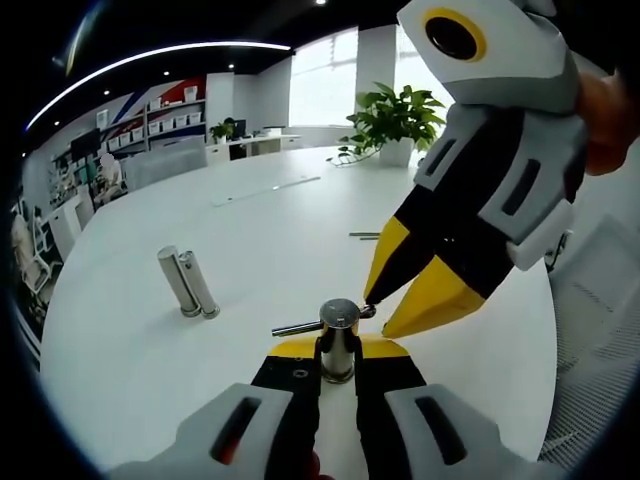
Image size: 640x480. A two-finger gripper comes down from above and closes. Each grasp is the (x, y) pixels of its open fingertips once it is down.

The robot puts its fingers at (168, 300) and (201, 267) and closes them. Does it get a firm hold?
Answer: Yes

